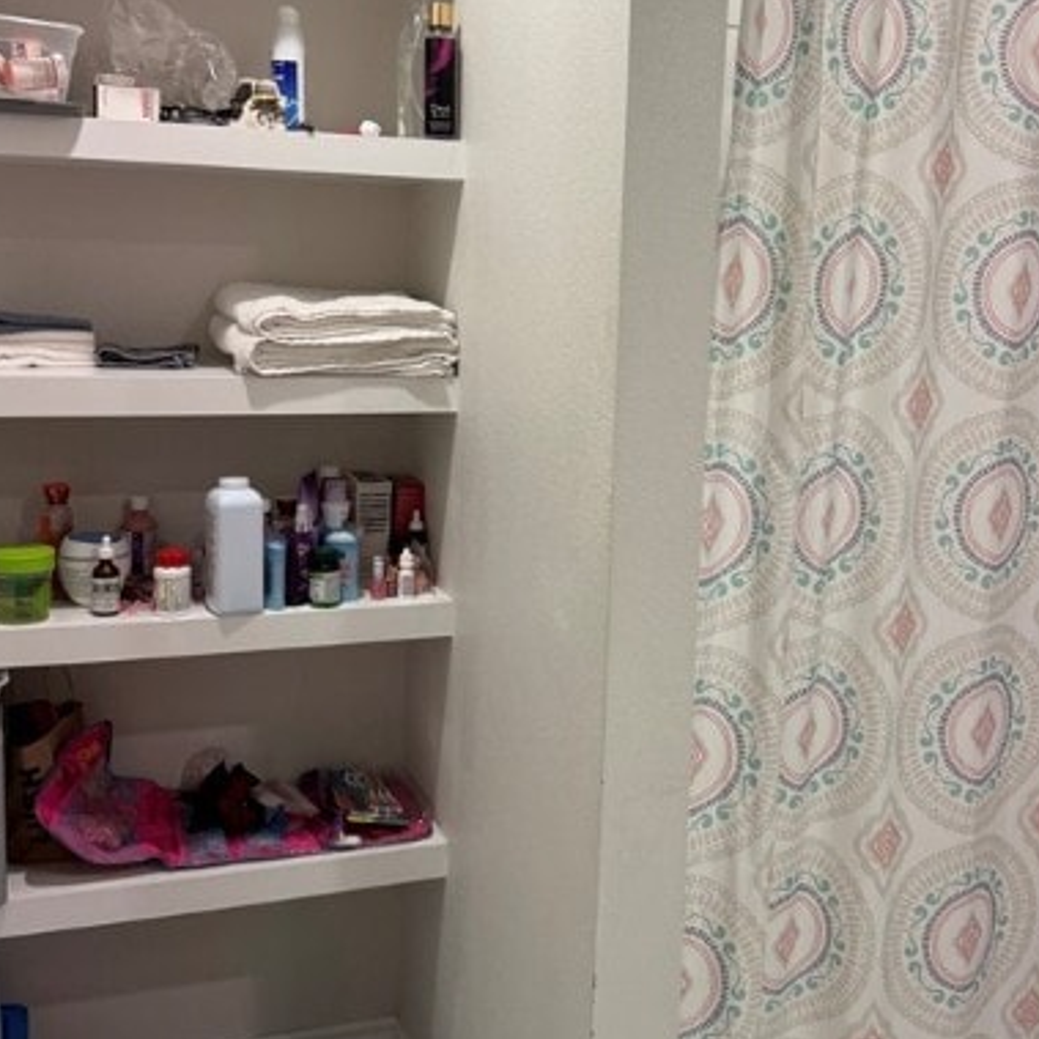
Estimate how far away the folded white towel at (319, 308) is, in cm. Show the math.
Endpoints: (213, 307), (454, 323)
Actual span ≈ 34.5 cm
Apparent span = √((454 − 213)² + (323 − 307)²) = 242 px
Focal length ≈ 1480 px
Depth = focal length × actual span / apparent span = 1480 × 34.5 / 242 = 211.0 cm
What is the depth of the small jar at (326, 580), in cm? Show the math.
Endpoints: (324, 544), (324, 608)
Actual span ≈ 9.2 cm
Apparent span = 608 − 544 = 64 px
Depth = focal length × actual span / apparent span = 1480 × 9.2 / 64 = 212.7 cm
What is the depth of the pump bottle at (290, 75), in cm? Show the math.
Endpoints: (288, 5), (288, 129)
Actual span ≈ 17.8 cm
Apparent span = 129 − 5 = 124 px
Depth = focal length × actual span / apparent span = 1480 × 17.8 / 124 = 212.5 cm
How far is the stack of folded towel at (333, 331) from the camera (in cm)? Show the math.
Endpoints: (209, 331), (457, 331)
Actual span ≈ 35.4 cm
Apparent span = 457 − 209 = 248 px
Depth = focal length × actual span / apparent span = 1480 × 35.4 / 248 = 211.3 cm
